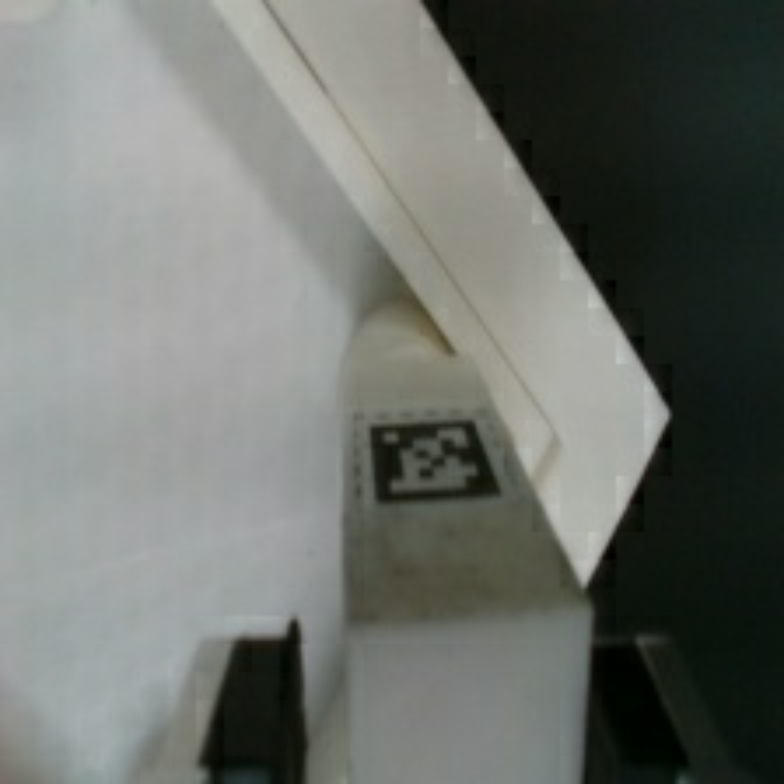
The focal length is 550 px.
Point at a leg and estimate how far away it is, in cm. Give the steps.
Pixel: (439, 561)
Edges: (344, 547), (558, 547)
Span in pixels = 558 - 344 = 214 px
Real span ≈ 2.9 cm
Depth = focal length · real span / span in pixels = 550 · 2.9 / 214 = 7.5 cm
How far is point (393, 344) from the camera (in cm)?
13.6
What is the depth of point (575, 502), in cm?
14.0
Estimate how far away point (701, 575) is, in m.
0.182
